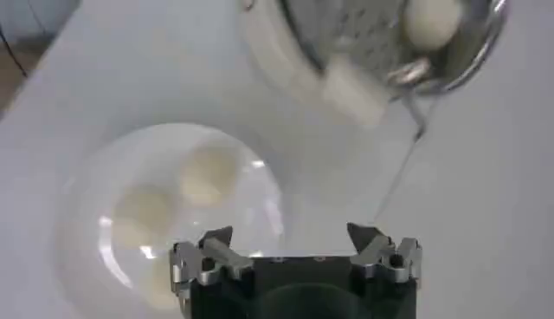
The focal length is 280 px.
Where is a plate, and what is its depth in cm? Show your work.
Location: (86, 208)
Opposite edges: (66, 286), (254, 152)
Size in pixels = sqrt((254 - 66)^2 + (286 - 152)^2) = 231 px
Physical size: about 29.7 cm
Distance = focal length * physical size / size in pixels = 280 * 29.7 / 231 = 36.0 cm
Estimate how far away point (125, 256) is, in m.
0.38
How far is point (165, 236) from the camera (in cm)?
40.4
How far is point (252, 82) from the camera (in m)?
0.44
